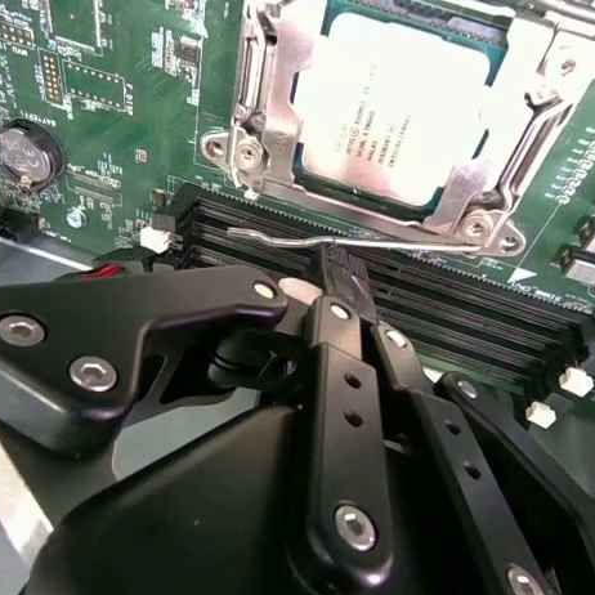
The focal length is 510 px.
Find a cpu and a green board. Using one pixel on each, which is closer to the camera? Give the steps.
Cpu: pixel (401, 111), depth ≈ 12.8 cm
Green board: pixel (103, 130), depth ≈ 16.4 cm
Compare the depths: 12.8 < 16.4
Answer: cpu
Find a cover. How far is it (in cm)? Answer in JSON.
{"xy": [271, 92], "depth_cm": 13.4}
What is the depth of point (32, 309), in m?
0.08
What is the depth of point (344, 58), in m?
0.12
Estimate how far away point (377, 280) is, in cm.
17.2
